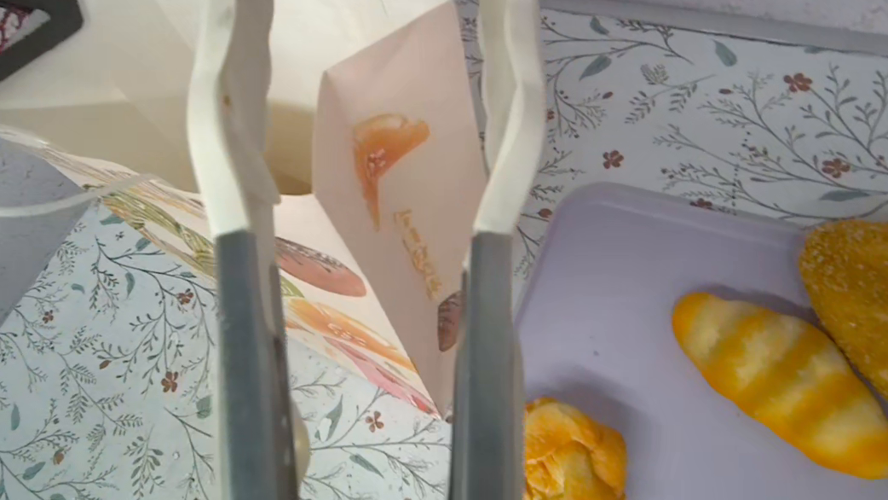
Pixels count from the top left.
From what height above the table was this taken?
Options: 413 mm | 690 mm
413 mm

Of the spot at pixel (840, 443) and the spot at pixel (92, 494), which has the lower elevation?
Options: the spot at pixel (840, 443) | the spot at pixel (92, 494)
the spot at pixel (92, 494)

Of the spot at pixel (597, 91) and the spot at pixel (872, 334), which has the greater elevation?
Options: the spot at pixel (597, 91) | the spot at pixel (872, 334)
the spot at pixel (872, 334)

